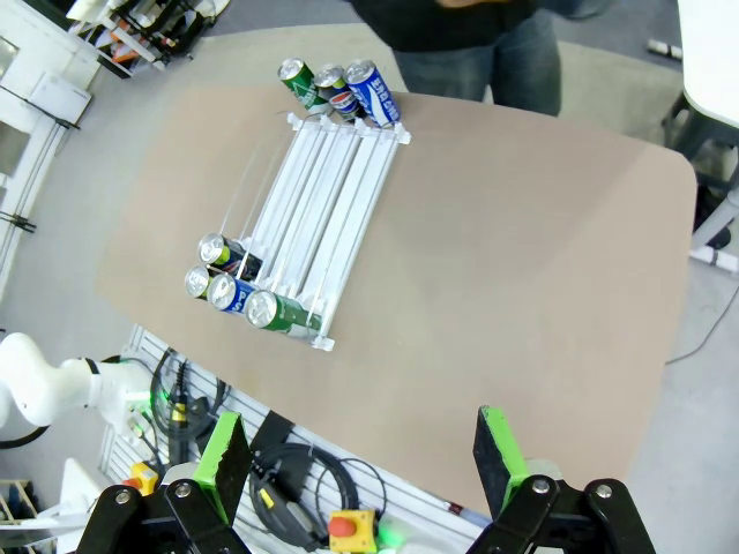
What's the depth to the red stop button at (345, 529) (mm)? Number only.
619
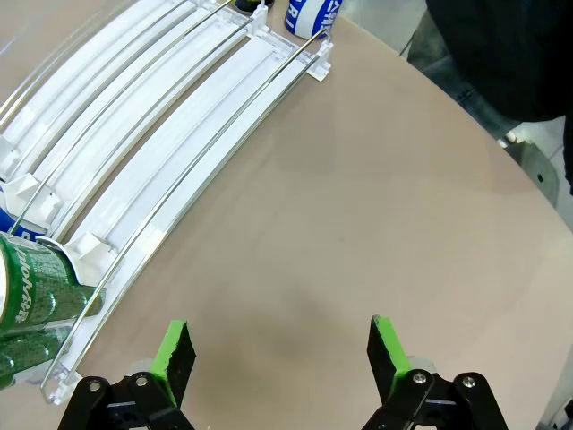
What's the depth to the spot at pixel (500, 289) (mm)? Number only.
289
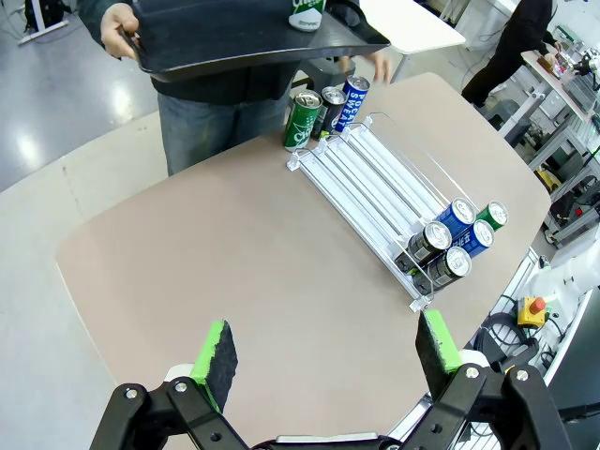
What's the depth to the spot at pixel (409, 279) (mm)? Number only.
611
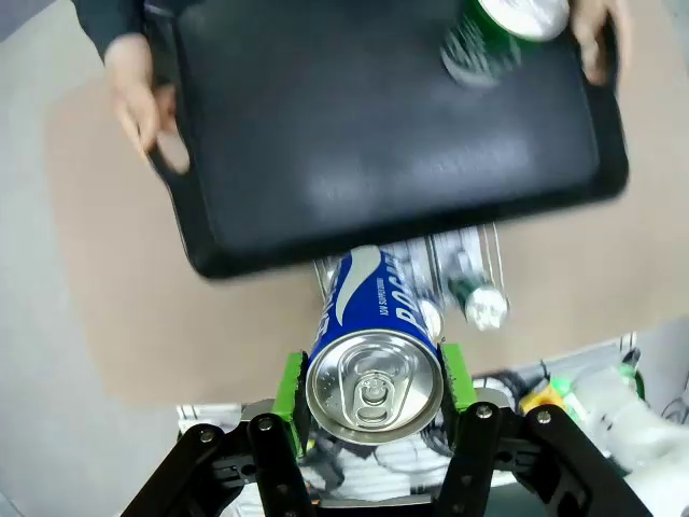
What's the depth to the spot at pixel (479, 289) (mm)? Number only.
405
